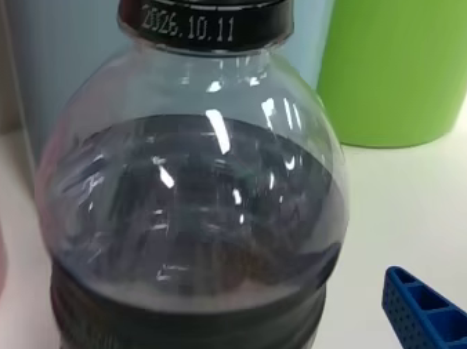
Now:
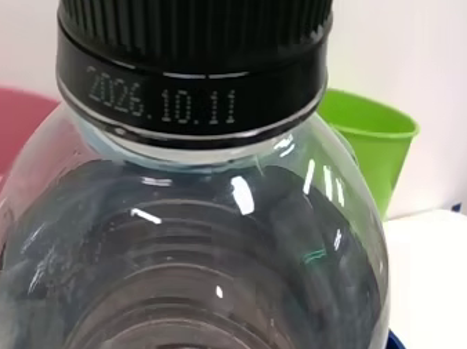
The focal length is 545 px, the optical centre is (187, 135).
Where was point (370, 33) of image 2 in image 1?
out of view
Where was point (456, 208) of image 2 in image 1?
out of view
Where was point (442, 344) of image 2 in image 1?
out of view
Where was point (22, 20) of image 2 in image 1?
out of view
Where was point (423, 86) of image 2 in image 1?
out of view
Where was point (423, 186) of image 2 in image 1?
out of view
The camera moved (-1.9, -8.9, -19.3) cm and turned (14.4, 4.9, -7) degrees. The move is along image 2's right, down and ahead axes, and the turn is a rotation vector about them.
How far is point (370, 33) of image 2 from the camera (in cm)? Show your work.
Match in image 1: out of view, so can't triangulate
Estimated depth: about 65.1 cm
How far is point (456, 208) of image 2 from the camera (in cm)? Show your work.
Match in image 1: out of view, so can't triangulate
Estimated depth: about 96.2 cm
